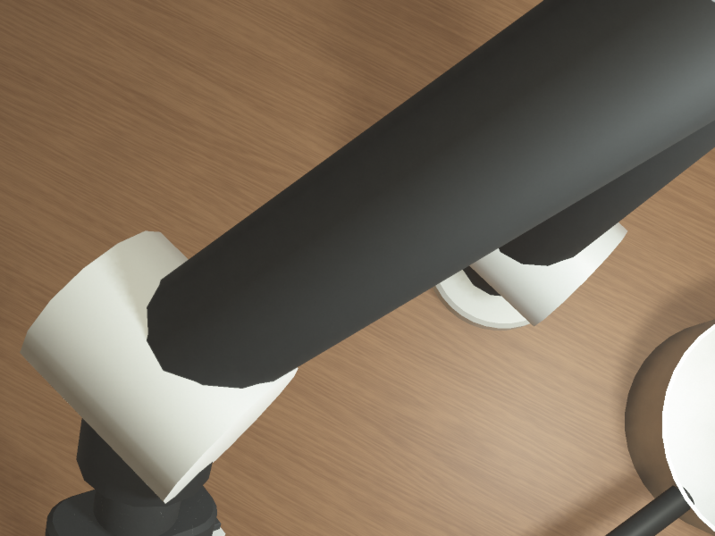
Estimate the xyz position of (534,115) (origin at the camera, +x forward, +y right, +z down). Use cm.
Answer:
(35.1, 6.8, -5.9)

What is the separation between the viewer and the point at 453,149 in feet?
1.209

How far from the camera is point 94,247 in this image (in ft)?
2.821

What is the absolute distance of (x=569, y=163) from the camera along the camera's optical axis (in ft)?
1.173

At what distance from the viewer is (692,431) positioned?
828mm

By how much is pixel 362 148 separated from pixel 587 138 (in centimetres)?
9.9

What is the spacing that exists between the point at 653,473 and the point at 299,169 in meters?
0.419

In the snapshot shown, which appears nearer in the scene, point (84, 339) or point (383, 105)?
point (84, 339)

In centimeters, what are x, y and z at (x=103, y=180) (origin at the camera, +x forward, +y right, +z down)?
(86.9, -24.3, -8.4)

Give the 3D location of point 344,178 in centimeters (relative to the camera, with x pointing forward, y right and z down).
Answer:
(39.9, -0.6, -3.9)

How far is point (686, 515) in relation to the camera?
75.1 cm

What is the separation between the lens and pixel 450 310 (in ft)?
2.744

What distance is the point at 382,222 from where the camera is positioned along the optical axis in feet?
1.273

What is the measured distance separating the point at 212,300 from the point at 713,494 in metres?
0.579

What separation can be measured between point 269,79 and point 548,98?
570 mm

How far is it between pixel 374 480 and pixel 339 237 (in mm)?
476

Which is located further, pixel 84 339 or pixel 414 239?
pixel 84 339

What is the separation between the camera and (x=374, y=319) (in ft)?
1.435

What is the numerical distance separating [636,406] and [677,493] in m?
0.101

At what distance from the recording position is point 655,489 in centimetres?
79.0

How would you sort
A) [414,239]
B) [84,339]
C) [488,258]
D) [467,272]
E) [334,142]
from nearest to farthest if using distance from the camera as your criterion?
[414,239], [84,339], [488,258], [467,272], [334,142]

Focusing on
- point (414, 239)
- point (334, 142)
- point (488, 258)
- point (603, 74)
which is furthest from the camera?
point (334, 142)

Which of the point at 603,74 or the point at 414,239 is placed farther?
the point at 414,239
